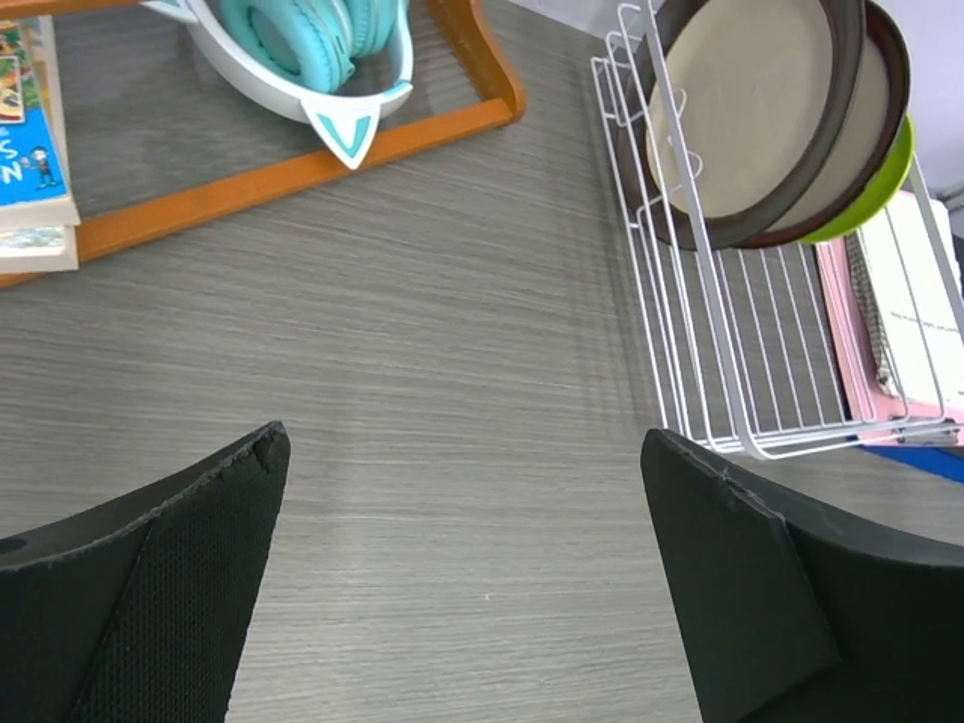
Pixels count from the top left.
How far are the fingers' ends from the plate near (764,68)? Roughly 425 mm.
